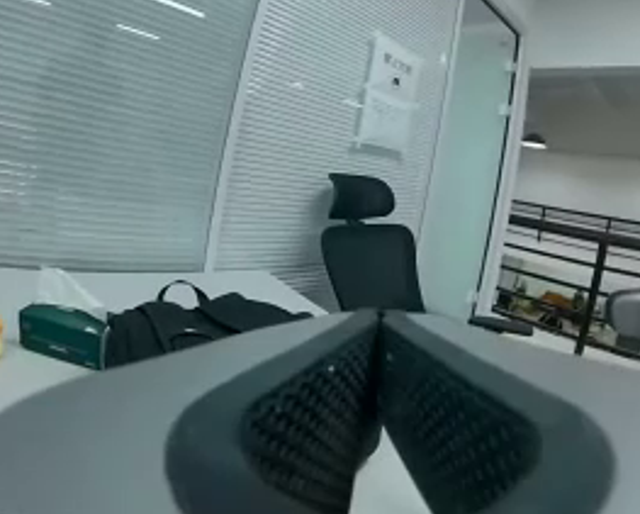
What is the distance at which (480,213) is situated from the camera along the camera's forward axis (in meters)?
2.37

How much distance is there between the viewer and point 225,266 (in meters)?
1.21

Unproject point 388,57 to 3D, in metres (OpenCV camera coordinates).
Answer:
(0.276, -0.822, 1.350)

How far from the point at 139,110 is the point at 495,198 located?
7.717 feet

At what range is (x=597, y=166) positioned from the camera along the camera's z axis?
4372mm

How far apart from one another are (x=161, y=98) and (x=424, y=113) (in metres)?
1.21

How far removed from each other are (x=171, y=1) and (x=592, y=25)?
2776mm

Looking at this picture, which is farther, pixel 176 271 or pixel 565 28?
pixel 565 28

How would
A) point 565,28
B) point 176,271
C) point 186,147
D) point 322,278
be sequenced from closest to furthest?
point 186,147 → point 176,271 → point 322,278 → point 565,28

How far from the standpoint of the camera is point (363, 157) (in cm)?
144.8

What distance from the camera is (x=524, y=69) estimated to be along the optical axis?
2.21m

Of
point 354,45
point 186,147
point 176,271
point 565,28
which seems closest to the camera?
point 186,147

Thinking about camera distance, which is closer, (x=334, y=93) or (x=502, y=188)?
(x=334, y=93)

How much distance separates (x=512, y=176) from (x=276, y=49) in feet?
6.90

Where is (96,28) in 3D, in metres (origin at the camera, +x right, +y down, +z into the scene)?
(-0.587, -0.522, 0.738)

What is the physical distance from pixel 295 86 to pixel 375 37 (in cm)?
45.4

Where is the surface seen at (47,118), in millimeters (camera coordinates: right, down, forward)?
(-675, -287, 762)

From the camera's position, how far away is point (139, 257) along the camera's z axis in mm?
1030

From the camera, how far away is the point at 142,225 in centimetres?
100.7

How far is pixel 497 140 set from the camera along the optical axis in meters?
2.30

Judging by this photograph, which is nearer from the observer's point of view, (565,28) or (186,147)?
(186,147)

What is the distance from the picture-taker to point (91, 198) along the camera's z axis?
899mm

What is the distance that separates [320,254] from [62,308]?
973mm
